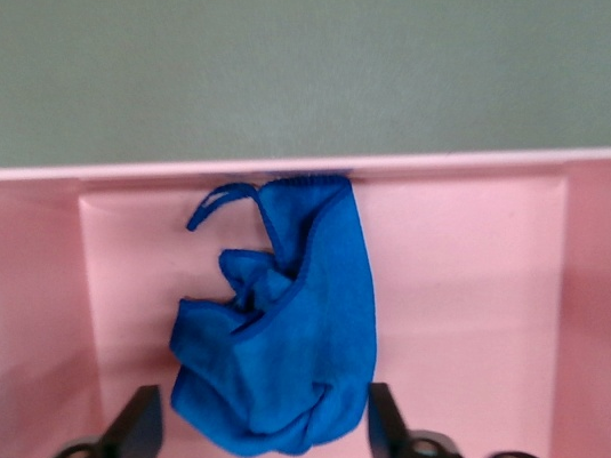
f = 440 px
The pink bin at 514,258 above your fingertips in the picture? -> yes
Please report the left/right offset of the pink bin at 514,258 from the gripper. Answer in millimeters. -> 153 millimeters right
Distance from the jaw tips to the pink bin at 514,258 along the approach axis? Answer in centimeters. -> 11.9 centimeters
